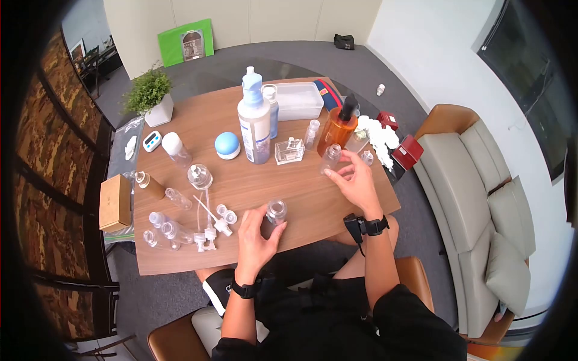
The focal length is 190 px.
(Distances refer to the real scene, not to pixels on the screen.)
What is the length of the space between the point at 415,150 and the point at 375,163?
0.150 meters

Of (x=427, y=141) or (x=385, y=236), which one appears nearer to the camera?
(x=385, y=236)

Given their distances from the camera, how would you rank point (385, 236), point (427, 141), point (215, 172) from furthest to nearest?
1. point (427, 141)
2. point (215, 172)
3. point (385, 236)

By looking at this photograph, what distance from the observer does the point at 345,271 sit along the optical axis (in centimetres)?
56.8

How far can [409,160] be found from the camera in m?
0.519

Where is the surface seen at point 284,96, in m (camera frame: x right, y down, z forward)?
(-0.035, -0.237, 0.483)

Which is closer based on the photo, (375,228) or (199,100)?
(375,228)

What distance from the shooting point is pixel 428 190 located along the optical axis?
1062 millimetres

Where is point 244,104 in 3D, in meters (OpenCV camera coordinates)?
(-0.095, -0.137, 0.307)

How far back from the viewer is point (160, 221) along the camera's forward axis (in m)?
0.302

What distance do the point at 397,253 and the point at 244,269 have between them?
1168 mm

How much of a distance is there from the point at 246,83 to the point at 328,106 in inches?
13.53

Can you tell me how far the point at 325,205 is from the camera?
0.441 metres

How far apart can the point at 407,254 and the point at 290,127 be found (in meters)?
1.172

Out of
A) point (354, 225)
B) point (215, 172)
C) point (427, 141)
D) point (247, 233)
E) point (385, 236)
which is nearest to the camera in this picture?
point (247, 233)

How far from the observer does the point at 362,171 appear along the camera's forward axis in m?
0.380

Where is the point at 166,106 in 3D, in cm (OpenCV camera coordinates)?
(-44.7, -25.4, 48.4)

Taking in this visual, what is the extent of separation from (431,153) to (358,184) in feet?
3.075

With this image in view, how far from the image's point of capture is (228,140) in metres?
0.434

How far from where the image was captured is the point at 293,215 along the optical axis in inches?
16.82

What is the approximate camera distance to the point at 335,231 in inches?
16.78

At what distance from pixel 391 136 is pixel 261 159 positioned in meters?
0.456
